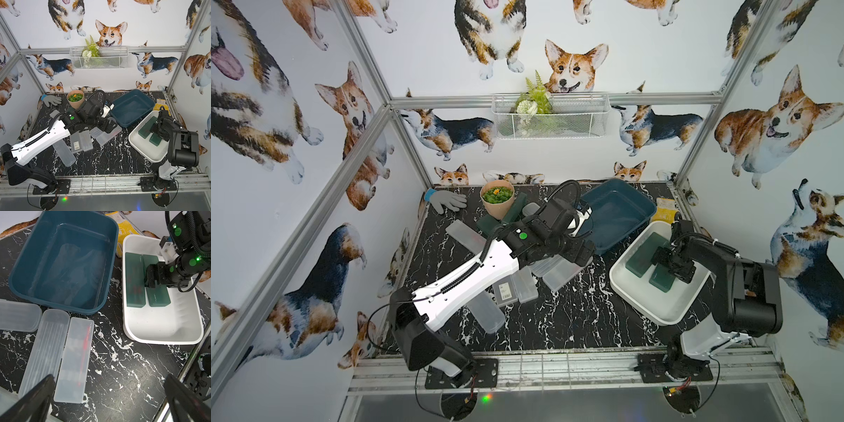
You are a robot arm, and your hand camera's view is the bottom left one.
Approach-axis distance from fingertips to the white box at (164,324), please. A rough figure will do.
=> Looks like 11 in.
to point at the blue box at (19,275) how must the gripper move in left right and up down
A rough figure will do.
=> Slide 9 in left and 1 in up.
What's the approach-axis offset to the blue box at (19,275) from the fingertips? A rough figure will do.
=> 10 in forward.
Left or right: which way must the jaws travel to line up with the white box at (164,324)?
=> The white box at (164,324)? right.
